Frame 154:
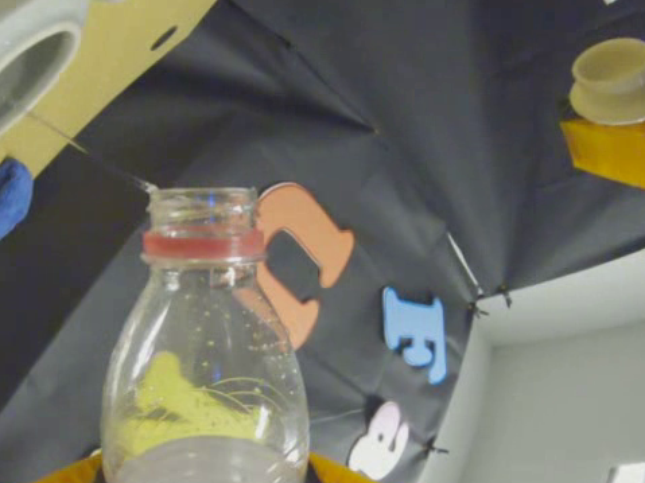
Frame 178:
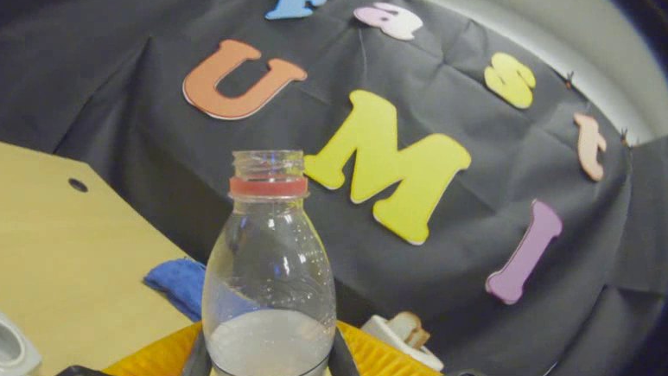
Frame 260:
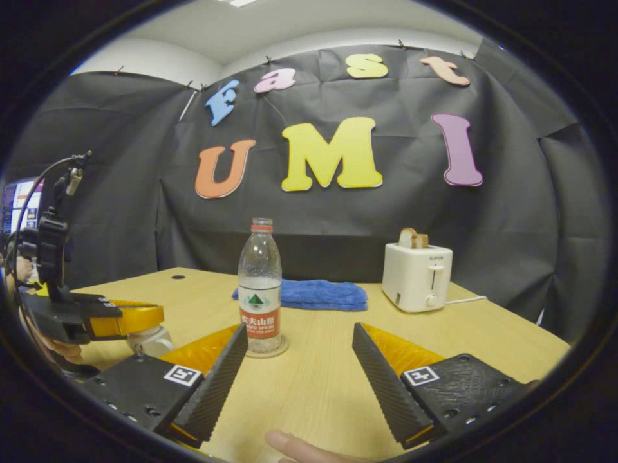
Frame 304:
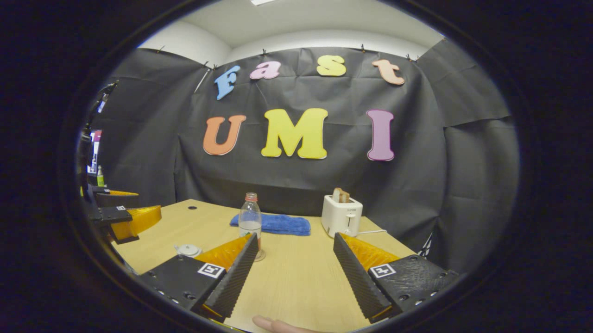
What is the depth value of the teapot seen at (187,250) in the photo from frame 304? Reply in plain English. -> Seen from the camera, the teapot seen at (187,250) in the photo from frame 304 lies at a depth of 21cm.
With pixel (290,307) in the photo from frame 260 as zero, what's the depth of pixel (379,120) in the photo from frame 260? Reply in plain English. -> Pixel (379,120) in the photo from frame 260 sits deeper in the scene than pixel (290,307) in the photo from frame 260, by 14cm.
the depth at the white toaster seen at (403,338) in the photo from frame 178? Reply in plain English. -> Relative to the camera, the white toaster seen at (403,338) in the photo from frame 178 sits at a depth of 43cm.
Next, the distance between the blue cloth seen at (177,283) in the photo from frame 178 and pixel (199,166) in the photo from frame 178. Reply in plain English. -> The direct distance between the blue cloth seen at (177,283) in the photo from frame 178 and pixel (199,166) in the photo from frame 178 works out to 41cm.
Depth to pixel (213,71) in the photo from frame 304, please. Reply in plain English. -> The distance between the lens and pixel (213,71) in the photo from frame 304 is 100cm.
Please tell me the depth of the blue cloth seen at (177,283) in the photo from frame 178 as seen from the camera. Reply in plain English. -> The range from the camera to the blue cloth seen at (177,283) in the photo from frame 178 is 32cm.
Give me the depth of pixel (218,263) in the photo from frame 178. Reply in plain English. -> Pixel (218,263) in the photo from frame 178 has a depth from the camera of 10cm.
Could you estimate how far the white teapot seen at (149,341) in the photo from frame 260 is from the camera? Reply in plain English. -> The camera is separated from the white teapot seen at (149,341) in the photo from frame 260 by 16cm.
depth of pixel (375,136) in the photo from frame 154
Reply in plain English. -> Pixel (375,136) in the photo from frame 154 sits 127cm from the camera.
